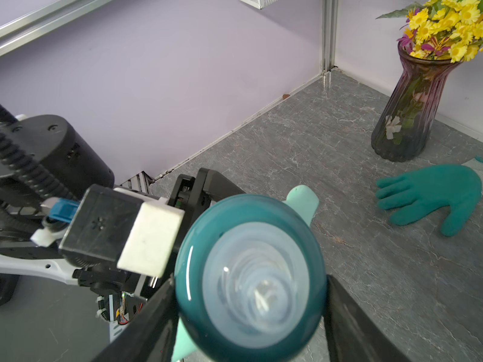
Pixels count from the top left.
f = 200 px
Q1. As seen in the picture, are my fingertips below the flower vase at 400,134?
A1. Yes.

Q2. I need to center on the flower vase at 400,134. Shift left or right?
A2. Confirmed: right.

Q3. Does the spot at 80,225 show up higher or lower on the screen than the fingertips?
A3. The spot at 80,225 is higher in the camera image.

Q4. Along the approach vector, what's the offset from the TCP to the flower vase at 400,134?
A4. 330 mm more.

